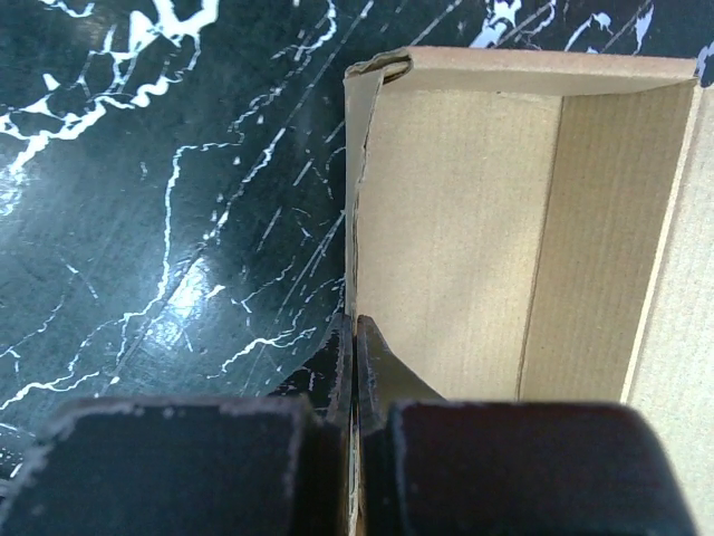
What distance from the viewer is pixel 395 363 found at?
10.1 centimetres

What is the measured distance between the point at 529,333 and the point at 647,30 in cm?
13.9

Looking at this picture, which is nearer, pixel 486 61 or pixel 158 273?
pixel 486 61

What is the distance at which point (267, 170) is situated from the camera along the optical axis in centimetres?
16.4

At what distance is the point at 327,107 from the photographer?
0.532ft

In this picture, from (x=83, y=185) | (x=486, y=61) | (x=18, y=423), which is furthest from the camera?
(x=18, y=423)

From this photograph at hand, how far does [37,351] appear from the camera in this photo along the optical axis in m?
0.165

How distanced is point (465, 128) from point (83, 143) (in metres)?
0.137

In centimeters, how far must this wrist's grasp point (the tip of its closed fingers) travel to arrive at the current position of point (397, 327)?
4.6

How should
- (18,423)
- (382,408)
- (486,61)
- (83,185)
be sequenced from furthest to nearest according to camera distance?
(18,423)
(83,185)
(486,61)
(382,408)

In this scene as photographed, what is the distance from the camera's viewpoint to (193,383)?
0.604 ft

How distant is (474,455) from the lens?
3.2cm

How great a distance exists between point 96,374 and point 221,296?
5.9 cm

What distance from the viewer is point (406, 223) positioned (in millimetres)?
177

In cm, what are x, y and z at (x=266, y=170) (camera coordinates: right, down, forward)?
(-3.6, -3.8, 16.4)

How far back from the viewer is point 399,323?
191 millimetres

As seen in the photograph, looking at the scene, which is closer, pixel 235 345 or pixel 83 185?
pixel 83 185

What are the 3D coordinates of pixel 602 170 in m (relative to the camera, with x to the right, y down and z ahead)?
(0.088, -0.038, 0.159)

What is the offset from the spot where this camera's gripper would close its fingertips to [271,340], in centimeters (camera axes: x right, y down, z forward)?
(-3.6, 0.9, 3.7)

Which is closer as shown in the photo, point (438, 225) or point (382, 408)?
point (382, 408)

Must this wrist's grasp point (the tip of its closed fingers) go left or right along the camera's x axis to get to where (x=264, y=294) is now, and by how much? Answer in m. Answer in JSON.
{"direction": "left", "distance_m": 0.038}

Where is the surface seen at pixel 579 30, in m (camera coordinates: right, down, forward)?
(0.089, -0.099, 0.176)

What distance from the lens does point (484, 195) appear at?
18.0 centimetres

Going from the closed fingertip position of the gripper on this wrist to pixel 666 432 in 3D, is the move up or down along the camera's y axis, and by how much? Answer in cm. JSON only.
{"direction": "down", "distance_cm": 4.0}

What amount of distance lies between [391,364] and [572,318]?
0.112 meters

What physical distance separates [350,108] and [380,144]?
0.019 m

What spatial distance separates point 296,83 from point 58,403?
15.6 cm
